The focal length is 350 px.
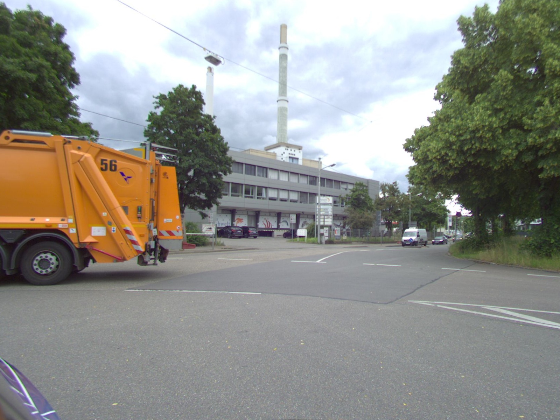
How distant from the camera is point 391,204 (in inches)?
2199

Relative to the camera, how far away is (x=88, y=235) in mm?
8869

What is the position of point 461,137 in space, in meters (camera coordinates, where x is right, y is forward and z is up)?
(8.20, 15.35, 3.19)

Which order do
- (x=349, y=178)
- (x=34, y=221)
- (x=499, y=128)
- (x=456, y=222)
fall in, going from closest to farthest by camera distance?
(x=34, y=221), (x=499, y=128), (x=456, y=222), (x=349, y=178)

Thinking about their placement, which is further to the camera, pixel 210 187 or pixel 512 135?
pixel 210 187

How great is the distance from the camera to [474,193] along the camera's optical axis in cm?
2270

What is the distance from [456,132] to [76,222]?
50.0 feet

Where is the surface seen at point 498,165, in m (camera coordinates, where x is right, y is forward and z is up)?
(9.53, 14.82, 1.89)

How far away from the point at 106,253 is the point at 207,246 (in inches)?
99.6

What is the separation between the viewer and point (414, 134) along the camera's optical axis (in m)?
28.3

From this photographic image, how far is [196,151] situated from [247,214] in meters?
33.4

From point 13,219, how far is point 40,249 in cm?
87

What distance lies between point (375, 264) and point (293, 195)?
4701 centimetres

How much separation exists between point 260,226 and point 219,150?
111ft

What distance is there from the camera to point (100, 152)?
28.2 ft

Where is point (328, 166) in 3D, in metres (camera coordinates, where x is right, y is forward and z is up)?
(5.22, 36.88, 4.52)

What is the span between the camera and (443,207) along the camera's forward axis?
70.8 m

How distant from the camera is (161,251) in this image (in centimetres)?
884

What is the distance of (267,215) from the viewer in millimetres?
60335

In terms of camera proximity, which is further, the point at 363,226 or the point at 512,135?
the point at 363,226

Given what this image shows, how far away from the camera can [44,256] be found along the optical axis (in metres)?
8.39

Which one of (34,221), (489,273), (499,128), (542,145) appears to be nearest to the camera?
(34,221)

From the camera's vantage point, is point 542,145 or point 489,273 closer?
point 489,273
